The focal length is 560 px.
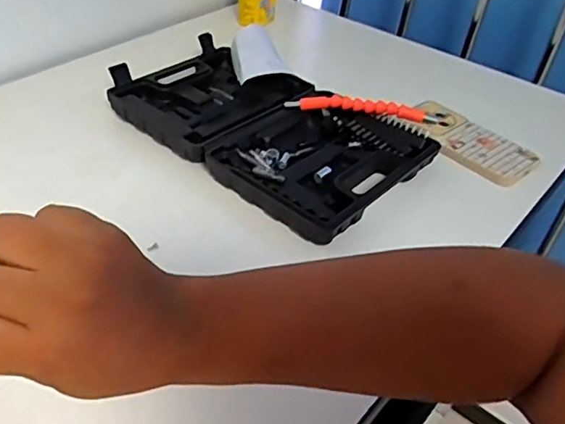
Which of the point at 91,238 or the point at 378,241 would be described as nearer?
the point at 91,238

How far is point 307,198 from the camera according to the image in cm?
56.1

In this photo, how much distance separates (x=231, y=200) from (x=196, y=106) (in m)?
0.162

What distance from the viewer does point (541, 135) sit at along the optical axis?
3.061ft

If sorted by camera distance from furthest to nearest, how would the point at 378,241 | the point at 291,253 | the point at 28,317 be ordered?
1. the point at 378,241
2. the point at 291,253
3. the point at 28,317

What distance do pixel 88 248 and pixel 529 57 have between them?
1075 millimetres

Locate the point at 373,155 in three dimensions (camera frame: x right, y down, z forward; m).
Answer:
(0.099, -0.063, 0.634)

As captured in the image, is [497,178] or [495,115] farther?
[495,115]

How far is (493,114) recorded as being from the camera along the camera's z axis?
965 millimetres

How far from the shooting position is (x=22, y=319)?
0.215m

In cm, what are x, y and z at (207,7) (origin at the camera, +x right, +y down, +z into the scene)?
(-16.6, -45.6, 121.9)

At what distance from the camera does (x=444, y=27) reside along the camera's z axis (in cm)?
110.9

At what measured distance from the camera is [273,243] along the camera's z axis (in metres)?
0.564

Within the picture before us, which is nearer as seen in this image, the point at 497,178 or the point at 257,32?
the point at 497,178

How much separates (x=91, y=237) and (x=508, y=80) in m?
0.788

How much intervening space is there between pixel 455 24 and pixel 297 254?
0.738 m

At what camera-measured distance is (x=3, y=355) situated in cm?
21.2

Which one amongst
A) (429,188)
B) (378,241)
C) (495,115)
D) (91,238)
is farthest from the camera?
(495,115)

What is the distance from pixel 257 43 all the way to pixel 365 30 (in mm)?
324

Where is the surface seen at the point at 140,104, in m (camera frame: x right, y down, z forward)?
(-0.168, -0.128, 0.646)

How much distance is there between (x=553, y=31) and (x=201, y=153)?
729 mm

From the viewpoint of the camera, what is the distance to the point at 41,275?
0.732 ft

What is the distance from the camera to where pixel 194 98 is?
687 mm
